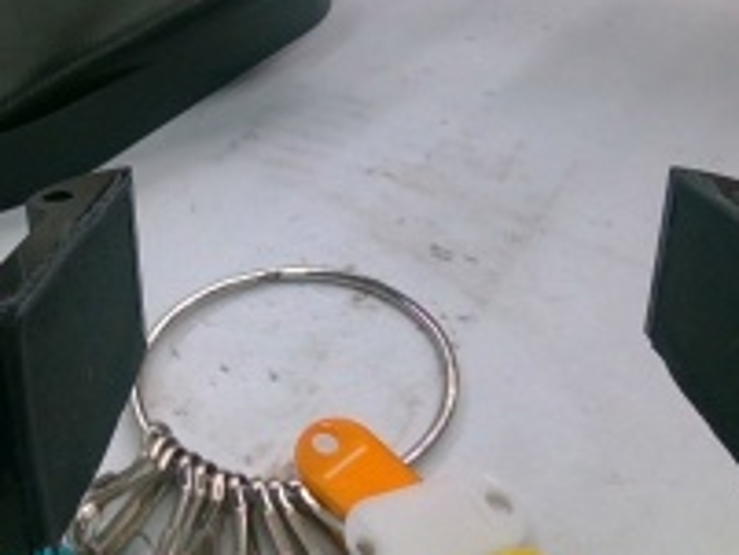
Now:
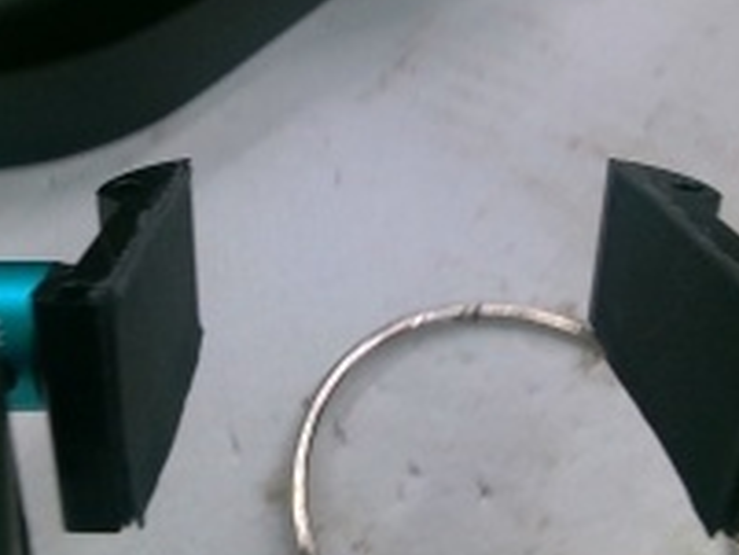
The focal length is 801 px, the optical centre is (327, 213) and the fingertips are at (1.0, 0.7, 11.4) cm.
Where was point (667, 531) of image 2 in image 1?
[400, 388]
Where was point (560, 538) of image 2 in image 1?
[322, 397]
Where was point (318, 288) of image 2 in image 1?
[166, 271]
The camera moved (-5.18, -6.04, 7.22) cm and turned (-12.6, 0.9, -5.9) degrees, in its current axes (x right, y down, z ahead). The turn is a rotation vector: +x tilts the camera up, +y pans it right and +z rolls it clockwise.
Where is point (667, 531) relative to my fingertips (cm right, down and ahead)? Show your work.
Same point in image 1: (400, 388)
Lens distortion: small
Corrected for the turn = (400, 388) rotated by (12.6, -0.9, 5.9) degrees = (377, 215)
Parallax in y = 215 - 531 = -316 px
Pixels from centre = 215 - 213 = 2 px
Depth = (focal length × move down - pixels from centre × move ahead) / parallax = (801 × (-6.04) - 2 × 7.22) / (-316) = (-4838.04 - 14.44) / (-316) = -4852.48 / (-316) = 15.4 cm
Right of the camera = (x - centre x) × depth / focal length = (667 - 327) × 15.4 / 801 = 6.5 cm
Down from the camera = (y - centre y) × depth / focal length = (531 - 213) × 15.4 / 801 = 6.1 cm
Offset = (right, down, depth) - fingertips = (6.5, 6.1, 15.4) - (1.0, 0.7, 11.4) = (5.5, 5.4, 4.0) cm
Between the fingers? no
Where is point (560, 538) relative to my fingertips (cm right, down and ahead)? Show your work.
Same point in image 1: (322, 397)
Lens distortion: small
Corrected for the turn = (322, 397) rotated by (12.6, -0.9, 5.9) degrees = (300, 216)
Parallax in y = 216 - 538 = -322 px
Pixels from centre = 216 - 213 = 3 px
Depth = (focal length × move down - pixels from centre × move ahead) / parallax = (801 × (-6.04) - 3 × 7.22) / (-322) = (-4838.04 - 21.66) / (-322) = -4859.7 / (-322) = 15.1 cm
Right of the camera = (x - centre x) × depth / focal length = (560 - 327) × 15.1 / 801 = 4.4 cm
Down from the camera = (y - centre y) × depth / focal length = (538 - 213) × 15.1 / 801 = 6.1 cm
Offset = (right, down, depth) - fingertips = (4.4, 6.1, 15.1) - (1.0, 0.7, 11.4) = (3.4, 5.4, 3.7) cm
Between the fingers? no
